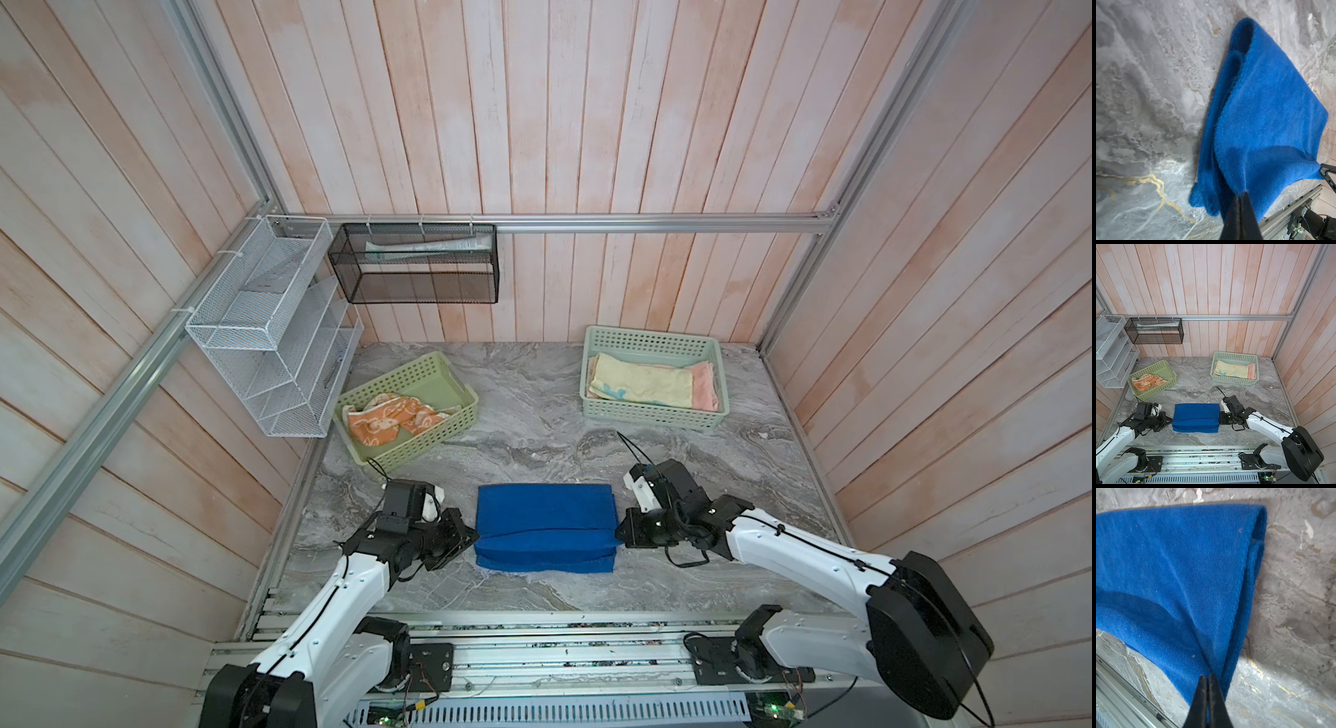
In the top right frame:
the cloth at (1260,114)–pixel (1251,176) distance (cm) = 6.4
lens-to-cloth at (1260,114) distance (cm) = 14.6
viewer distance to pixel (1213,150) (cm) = 12.1
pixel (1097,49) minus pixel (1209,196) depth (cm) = -5.5
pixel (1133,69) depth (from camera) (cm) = 8.8
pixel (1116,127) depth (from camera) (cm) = 9.1
